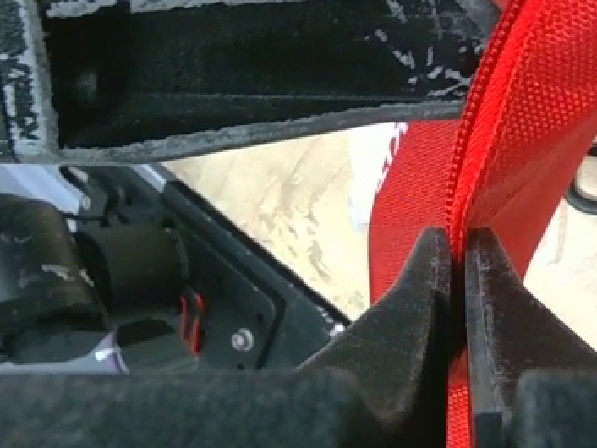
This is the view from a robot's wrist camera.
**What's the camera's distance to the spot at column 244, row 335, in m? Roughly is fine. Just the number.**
0.48

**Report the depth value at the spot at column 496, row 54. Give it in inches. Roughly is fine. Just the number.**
5

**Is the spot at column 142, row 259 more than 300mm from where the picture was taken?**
Yes

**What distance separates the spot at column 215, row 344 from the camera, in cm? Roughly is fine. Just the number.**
50

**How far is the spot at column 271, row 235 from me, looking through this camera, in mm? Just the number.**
472

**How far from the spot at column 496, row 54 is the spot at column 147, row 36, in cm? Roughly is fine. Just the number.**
5

